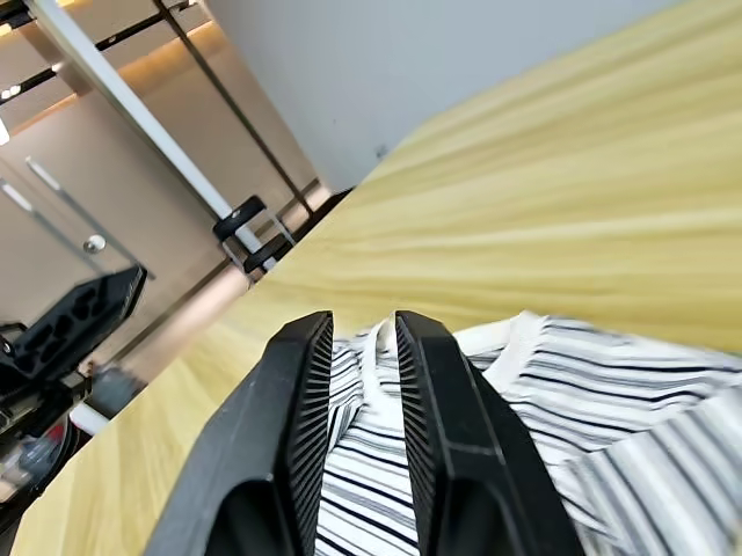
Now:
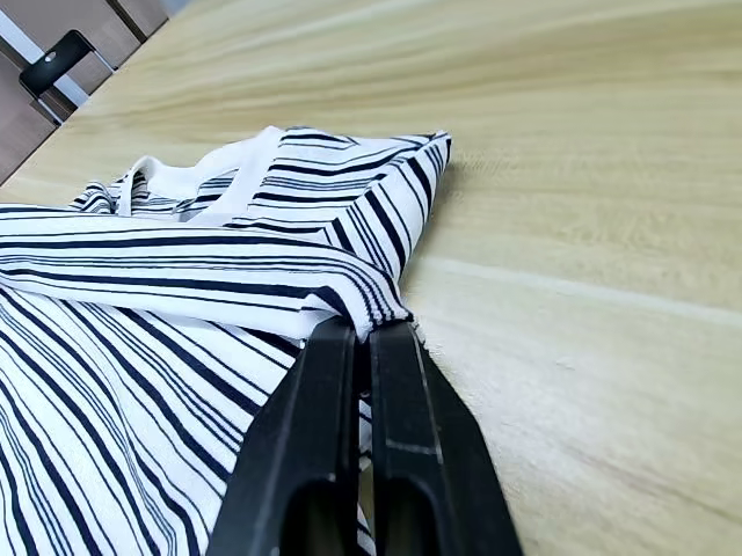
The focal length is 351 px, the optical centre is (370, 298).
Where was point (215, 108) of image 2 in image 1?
[394, 303]
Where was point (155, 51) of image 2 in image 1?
[330, 233]
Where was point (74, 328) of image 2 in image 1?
hidden
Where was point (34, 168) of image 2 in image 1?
[235, 321]
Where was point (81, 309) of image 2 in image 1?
hidden
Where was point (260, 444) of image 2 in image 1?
on the gripper
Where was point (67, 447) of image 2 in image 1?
out of view
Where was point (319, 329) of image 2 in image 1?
moved
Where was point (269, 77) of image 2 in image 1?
[443, 283]
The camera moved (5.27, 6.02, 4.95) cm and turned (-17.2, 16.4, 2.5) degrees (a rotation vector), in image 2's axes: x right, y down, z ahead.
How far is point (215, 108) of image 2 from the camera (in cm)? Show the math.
Same point in image 1: (394, 303)
Lens distortion: small
With the camera's turn undone = (394, 303) rotated by (17.2, -16.4, -2.5) degrees = (288, 194)
Disparity in y = 194 - 108 = 86 px
Pixels from centre = 194 - 298 = -104 px
Depth = (focal length * move down - pixels from centre * move ahead) / disparity = (351 * 6.02 - (-104) * 4.95) / 86 = (2113.02 - (-514.8)) / 86 = 2627.82 / 86 = 30.6 cm
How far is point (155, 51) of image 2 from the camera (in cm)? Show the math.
Same point in image 1: (330, 233)
Lens distortion: small
With the camera's turn undone = (330, 233) rotated by (17.2, -16.4, -2.5) degrees = (203, 106)
Disparity in y = 106 - 51 = 55 px
Pixels from centre = 106 - 298 = -192 px
Depth = (focal length * move down - pixels from centre * move ahead) / disparity = (351 * 6.02 - (-192) * 4.95) / 55 = (2113.02 - (-950.4)) / 55 = 3063.42 / 55 = 55.7 cm
